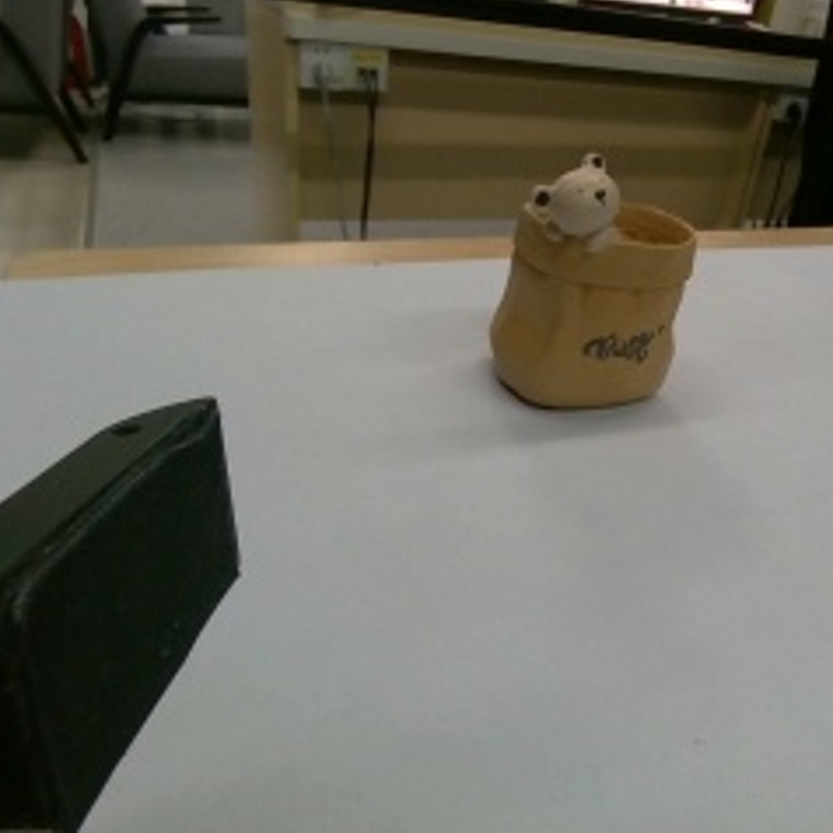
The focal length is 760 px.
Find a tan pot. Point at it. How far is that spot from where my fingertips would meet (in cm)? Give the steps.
Where the fingertips would meet: at (596, 426), depth ≈ 11.2 cm
Tan pot: at (586, 309), depth ≈ 31.2 cm
Forward = object depth - fingertip depth = 31.2 - 11.2 = 20.0 cm
Right of the fingertips ≈ 1.4 cm
Down from the fingertips ≈ -4.4 cm
Total distance = sqrt(forward^2 + right^2 + down^2) = sqrt(20.0^2 + 1.4^2 + (-4.4)^2) = 20.5 cm
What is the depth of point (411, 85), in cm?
156.7
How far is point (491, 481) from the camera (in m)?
0.285
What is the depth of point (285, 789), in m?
0.171
